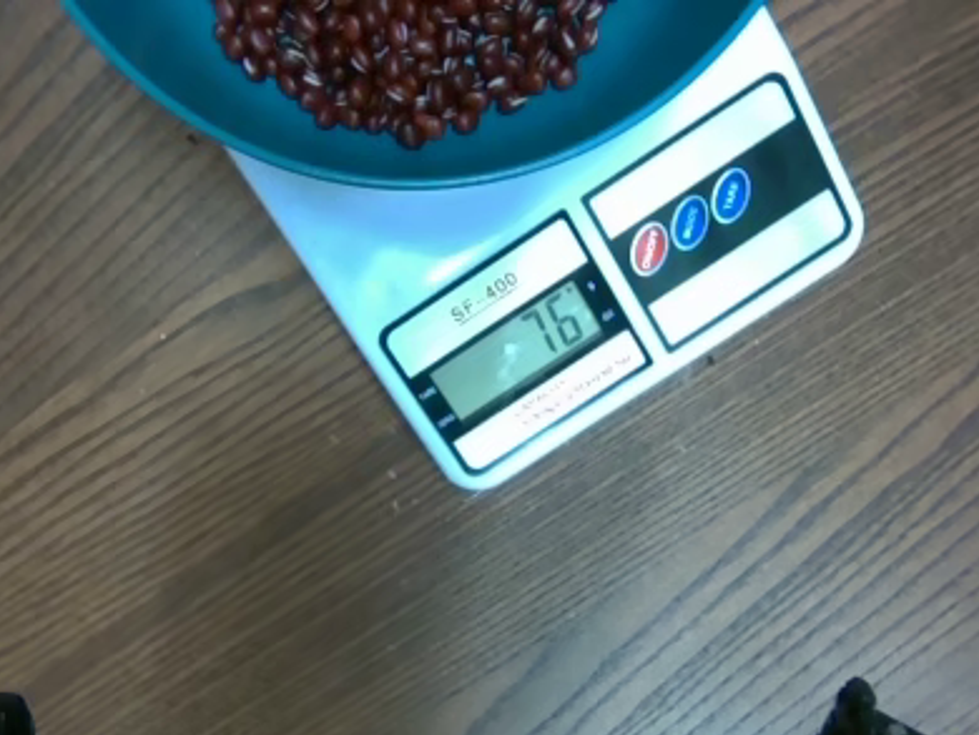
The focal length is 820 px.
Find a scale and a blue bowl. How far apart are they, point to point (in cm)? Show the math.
Scale: pixel (533, 289), depth ~ 24.8 cm
Blue bowl: pixel (668, 36), depth ~ 18.8 cm
Offset in the image plane ~ 5.3 cm
Depth offset = 24.8 - 18.8 = 6.0 cm
Total distance = sqrt(offset in the image plane**2 + depth offset**2) = sqrt(5.3**2 + 6.0**2) = 8.0 cm
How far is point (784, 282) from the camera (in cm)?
25.4
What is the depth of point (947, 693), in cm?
29.5
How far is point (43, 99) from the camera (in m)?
0.256
